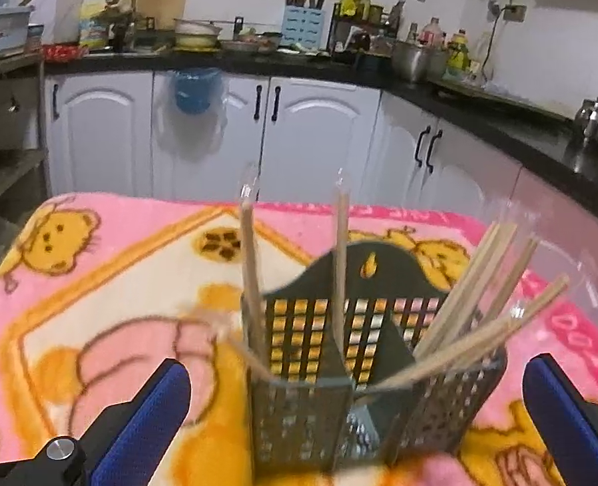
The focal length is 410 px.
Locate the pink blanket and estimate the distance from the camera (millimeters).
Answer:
[85, 336], 374 millimeters

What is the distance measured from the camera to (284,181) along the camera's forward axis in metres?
1.553

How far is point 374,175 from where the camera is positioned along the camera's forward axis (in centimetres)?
150.3

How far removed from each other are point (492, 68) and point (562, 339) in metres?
1.514

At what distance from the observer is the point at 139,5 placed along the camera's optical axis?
1.532 metres

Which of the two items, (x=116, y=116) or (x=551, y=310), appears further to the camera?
(x=116, y=116)

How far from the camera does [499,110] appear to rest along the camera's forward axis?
1033 millimetres

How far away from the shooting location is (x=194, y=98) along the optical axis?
122.2 cm

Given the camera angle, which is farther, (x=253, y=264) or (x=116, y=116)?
(x=116, y=116)

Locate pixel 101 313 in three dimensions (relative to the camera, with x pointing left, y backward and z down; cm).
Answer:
(21.7, -40.6, 7.4)

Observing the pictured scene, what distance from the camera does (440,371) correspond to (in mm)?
244

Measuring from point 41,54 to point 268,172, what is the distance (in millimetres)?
976

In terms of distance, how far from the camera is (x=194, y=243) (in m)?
0.554

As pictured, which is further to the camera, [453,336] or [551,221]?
[551,221]

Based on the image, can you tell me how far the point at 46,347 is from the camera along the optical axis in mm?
349

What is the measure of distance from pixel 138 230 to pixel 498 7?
5.823 ft

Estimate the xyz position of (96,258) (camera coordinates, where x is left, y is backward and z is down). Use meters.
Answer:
(0.267, -0.495, 0.019)

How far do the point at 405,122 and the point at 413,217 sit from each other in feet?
2.110
